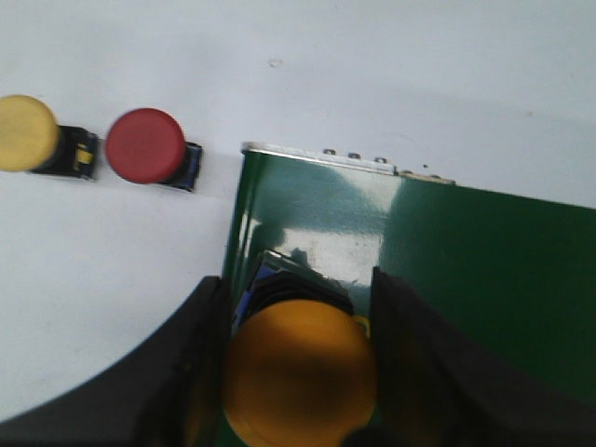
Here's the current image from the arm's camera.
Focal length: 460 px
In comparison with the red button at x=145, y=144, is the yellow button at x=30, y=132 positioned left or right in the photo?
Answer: left
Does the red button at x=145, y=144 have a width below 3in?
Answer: yes
